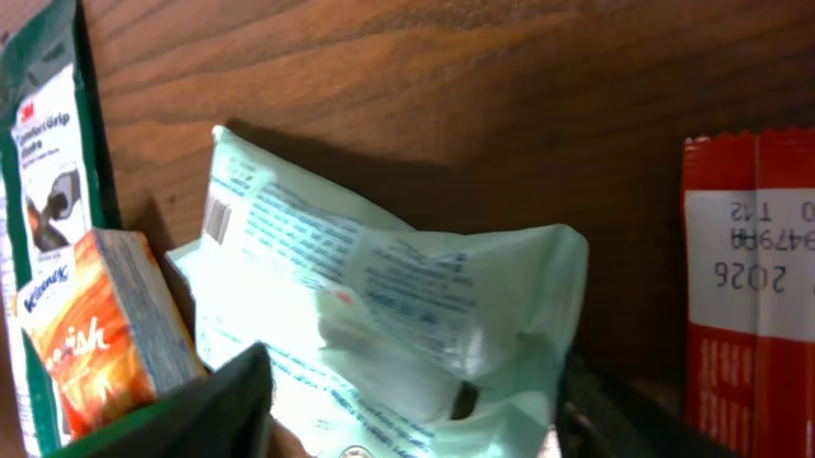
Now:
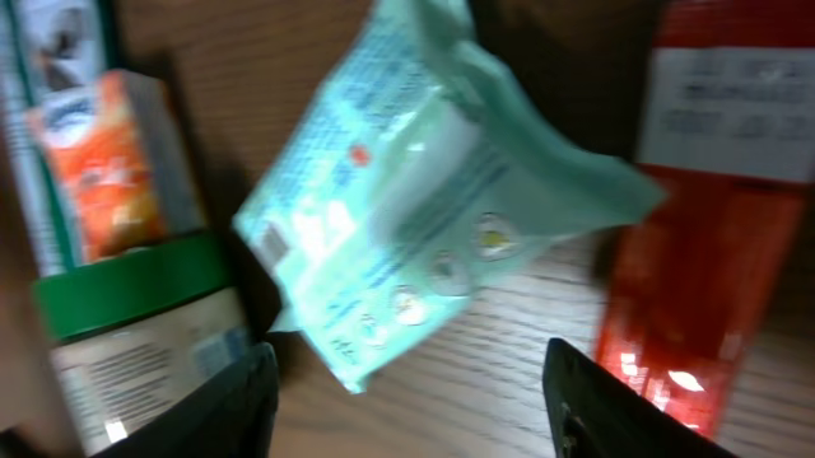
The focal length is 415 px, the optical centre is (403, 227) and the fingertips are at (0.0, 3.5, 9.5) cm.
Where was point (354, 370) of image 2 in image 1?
out of view
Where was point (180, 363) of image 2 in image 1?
out of view
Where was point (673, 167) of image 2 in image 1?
[742, 331]
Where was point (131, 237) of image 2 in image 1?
[114, 406]
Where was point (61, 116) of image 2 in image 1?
[41, 294]
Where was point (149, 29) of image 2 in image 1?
[137, 185]
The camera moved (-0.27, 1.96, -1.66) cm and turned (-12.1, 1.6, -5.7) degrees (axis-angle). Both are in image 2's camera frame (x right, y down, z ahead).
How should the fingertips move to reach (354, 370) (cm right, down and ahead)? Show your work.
In image 1: out of view, so can't triangulate
Depth: about 13.7 cm
Right of the camera = (x - centre x) * depth / focal length = (354 - 403) * 13.7 / 415 = -1.6 cm
Down from the camera = (y - centre y) * depth / focal length = (370 - 227) * 13.7 / 415 = 4.7 cm
Offset = (right, down, depth) - fingertips = (-1.6, 4.7, 13.7) - (0.0, 3.5, 9.5) = (-1.6, 1.2, 4.2) cm
Is that point where the fingertips would close? no
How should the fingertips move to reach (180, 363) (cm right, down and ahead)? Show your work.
In image 1: out of view, so can't triangulate
Depth: about 14.8 cm
Right of the camera: about -8.1 cm
Down from the camera: about 4.9 cm
Offset = (right, down, depth) - fingertips = (-8.1, 4.9, 14.8) - (0.0, 3.5, 9.5) = (-8.1, 1.4, 5.3) cm
Is that point where the fingertips would close? no
